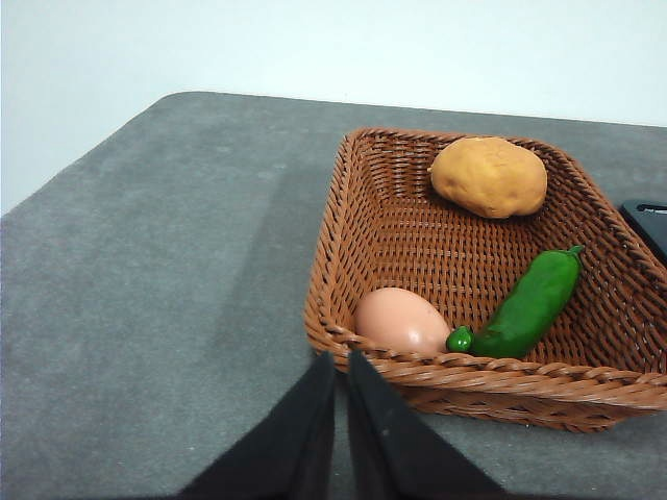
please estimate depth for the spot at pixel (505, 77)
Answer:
68.4 centimeters
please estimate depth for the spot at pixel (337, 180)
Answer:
33.7 centimeters
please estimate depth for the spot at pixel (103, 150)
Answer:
51.1 centimeters
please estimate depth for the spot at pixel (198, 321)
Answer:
30.0 centimeters
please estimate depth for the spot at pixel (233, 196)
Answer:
44.1 centimeters
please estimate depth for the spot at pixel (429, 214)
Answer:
41.3 centimeters
